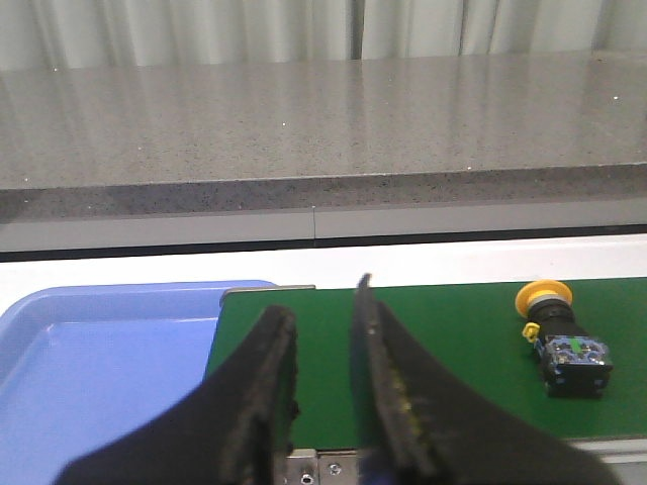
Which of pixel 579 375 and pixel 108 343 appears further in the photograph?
pixel 108 343

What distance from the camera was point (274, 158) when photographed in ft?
2.007

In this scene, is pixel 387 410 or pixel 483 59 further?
pixel 483 59

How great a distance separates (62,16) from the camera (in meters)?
1.026

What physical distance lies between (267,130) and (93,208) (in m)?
0.252

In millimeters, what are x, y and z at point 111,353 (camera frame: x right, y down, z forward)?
(-195, 122, 458)

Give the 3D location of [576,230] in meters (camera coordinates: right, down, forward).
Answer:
(0.303, 0.013, 0.600)

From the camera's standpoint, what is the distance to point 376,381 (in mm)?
81

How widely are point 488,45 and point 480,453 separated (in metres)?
1.141

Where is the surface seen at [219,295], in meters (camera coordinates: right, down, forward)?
(-0.102, 0.074, 0.486)

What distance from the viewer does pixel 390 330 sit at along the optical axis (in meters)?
0.095

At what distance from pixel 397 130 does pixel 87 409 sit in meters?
0.487

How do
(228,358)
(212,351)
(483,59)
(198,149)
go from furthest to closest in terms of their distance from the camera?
(483,59) > (198,149) > (212,351) > (228,358)

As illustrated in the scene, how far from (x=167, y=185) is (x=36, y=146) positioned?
251mm

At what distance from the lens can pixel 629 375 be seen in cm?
32.6

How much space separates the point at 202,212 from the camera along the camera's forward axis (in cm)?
57.6

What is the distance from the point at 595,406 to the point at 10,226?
0.606 metres

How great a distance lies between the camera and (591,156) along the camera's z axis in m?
0.568

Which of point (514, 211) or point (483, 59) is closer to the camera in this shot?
point (514, 211)

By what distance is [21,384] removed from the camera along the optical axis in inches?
16.87

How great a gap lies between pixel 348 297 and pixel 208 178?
9.52 inches

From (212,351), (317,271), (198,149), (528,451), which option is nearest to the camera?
(528,451)

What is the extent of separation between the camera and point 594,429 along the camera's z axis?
0.293 meters
